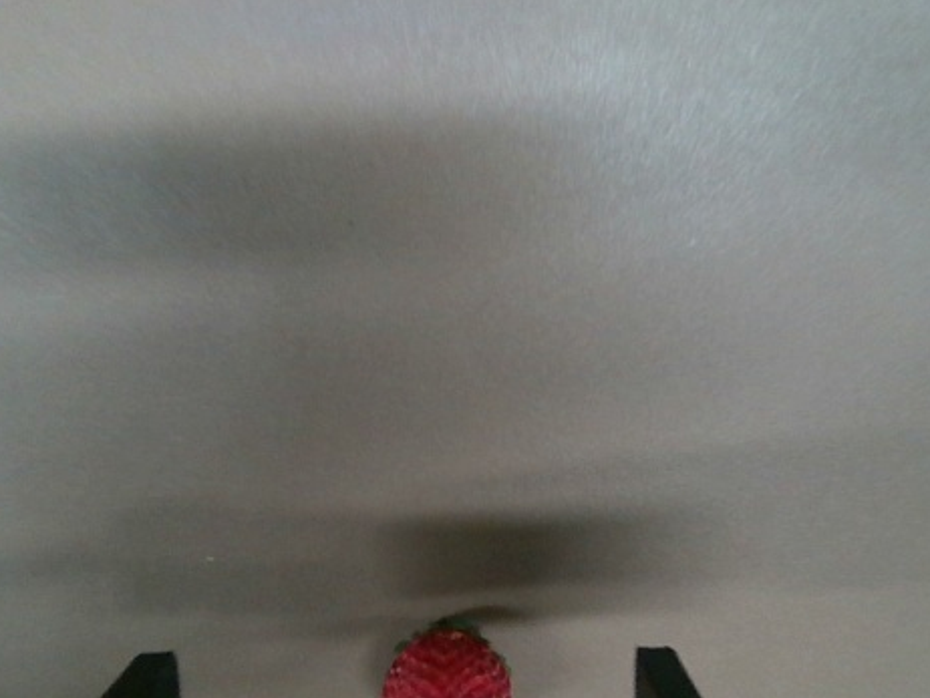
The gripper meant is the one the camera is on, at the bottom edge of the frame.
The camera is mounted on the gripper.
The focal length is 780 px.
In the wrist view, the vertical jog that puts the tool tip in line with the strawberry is 0.020 meters down.
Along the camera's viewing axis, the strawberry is 0.192 meters out.
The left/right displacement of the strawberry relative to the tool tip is 0.008 meters right.
